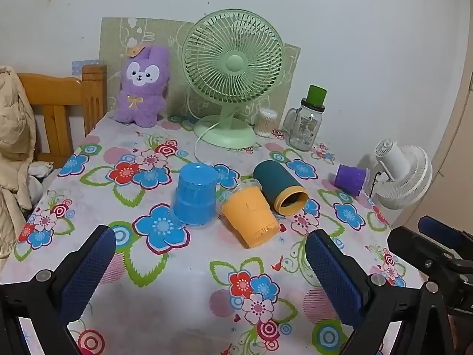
Operator: Suppose the blue cup at pixel 194,200 gets the label 'smaller item' and the purple plush toy gets 'larger item'. Is that labeling mistaken?
Robot: no
Operator: If the blue cup at pixel 194,200 rested centered on top of the purple plush toy, would it hide the purple plush toy from a camera looking straight down?
Robot: no
Operator: To move the purple plush toy away from the middle of the image, do I slide it left or right?
Robot: left
Operator: In image coordinates where x increases rightward, what sign, negative or positive, does the horizontal displacement from the purple plush toy to the orange cup at pixel 246,208 have?
Robot: positive
Operator: If the camera's view of one object were obstructed by the other after lining them up, which would be getting obstructed, the blue cup at pixel 194,200 or the purple plush toy?
Robot: the purple plush toy
Operator: If the photo is rotated 90 degrees clockwise, which ends up farther left: the orange cup at pixel 246,208 or the green fan?
Robot: the orange cup
